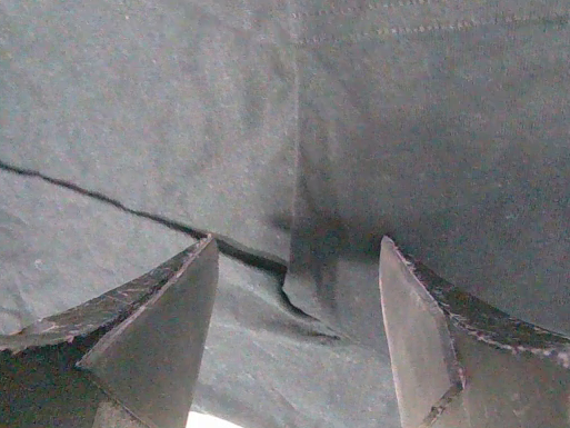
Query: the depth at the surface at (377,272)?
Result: 156mm
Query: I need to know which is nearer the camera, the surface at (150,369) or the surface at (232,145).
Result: the surface at (150,369)
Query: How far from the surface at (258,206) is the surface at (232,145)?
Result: 25mm
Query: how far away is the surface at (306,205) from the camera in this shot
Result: 155mm
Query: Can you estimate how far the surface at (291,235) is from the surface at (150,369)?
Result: 82mm
